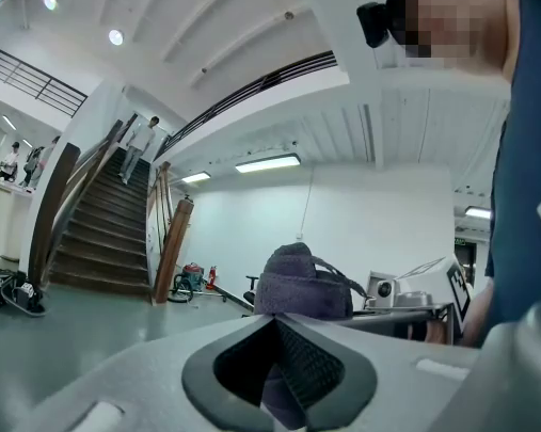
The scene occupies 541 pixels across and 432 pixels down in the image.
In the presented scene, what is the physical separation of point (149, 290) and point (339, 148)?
3.14 meters

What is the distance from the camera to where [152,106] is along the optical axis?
4.77 meters

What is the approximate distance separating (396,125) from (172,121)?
24.162 feet

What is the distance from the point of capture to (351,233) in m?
1.87

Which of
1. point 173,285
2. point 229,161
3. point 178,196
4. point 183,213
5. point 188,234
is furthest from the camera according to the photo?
point 178,196

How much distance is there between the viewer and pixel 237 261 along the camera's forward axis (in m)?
2.76

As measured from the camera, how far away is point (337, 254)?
1876mm

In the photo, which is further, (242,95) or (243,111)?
(242,95)

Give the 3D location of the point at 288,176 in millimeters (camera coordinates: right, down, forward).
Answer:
(317, -704, 2818)

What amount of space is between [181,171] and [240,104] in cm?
307.2

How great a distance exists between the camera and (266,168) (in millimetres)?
2493

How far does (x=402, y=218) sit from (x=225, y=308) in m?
2.67

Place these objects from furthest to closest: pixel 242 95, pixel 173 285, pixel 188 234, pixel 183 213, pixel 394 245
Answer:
1. pixel 188 234
2. pixel 242 95
3. pixel 173 285
4. pixel 183 213
5. pixel 394 245

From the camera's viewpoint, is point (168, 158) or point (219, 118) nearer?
point (219, 118)

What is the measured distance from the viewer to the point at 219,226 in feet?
11.19

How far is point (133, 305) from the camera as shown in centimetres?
125.8

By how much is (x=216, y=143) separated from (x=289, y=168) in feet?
4.33

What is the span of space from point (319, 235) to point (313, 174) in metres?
1.03

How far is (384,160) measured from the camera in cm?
193.8

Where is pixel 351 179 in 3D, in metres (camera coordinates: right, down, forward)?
(1.147, -0.536, 2.132)

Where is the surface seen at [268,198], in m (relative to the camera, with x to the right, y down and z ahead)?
(-0.039, -0.309, 2.884)

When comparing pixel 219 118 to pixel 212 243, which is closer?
pixel 219 118

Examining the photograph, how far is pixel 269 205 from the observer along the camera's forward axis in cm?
281.8
